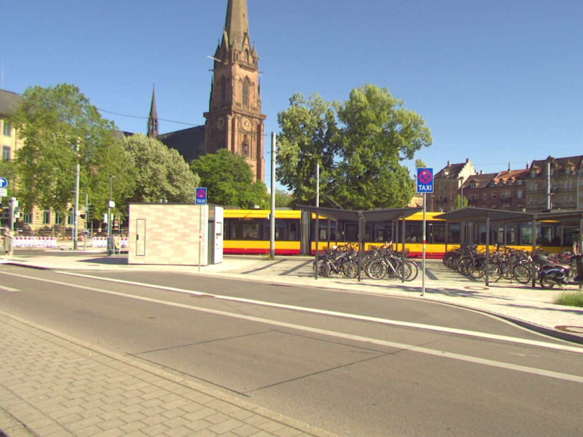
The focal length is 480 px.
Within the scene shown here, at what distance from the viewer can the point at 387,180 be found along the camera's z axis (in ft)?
196

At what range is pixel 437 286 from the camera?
1559 cm

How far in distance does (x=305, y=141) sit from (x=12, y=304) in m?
53.1

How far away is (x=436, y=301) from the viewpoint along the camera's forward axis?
10804 millimetres

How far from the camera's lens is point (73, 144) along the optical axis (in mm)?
69005

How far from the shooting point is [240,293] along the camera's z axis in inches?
505

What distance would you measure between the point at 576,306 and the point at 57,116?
64.3 metres

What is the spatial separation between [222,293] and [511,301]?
7.46 m

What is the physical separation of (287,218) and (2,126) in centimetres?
6486

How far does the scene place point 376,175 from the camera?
207 ft

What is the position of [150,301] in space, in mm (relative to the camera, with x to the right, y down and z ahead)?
(-3194, 1841, 11051)

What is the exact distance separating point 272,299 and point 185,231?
11.6m

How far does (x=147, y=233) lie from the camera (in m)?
22.5

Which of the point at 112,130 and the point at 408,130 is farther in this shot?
the point at 112,130

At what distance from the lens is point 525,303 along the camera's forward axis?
11.2m

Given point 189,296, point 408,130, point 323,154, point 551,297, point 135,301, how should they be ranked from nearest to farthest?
point 135,301 < point 189,296 < point 551,297 < point 408,130 < point 323,154

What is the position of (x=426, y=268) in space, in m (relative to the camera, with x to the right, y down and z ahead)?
(6.49, 2.35, 22.52)

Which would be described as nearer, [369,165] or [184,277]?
[184,277]

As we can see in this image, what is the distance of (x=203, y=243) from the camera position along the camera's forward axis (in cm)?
2203

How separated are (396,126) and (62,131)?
4261cm

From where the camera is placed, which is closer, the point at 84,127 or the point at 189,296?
the point at 189,296

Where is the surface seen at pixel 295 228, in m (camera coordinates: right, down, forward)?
(0.31, 0.66, 33.06)

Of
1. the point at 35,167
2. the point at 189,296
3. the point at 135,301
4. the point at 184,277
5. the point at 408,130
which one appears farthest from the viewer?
the point at 35,167
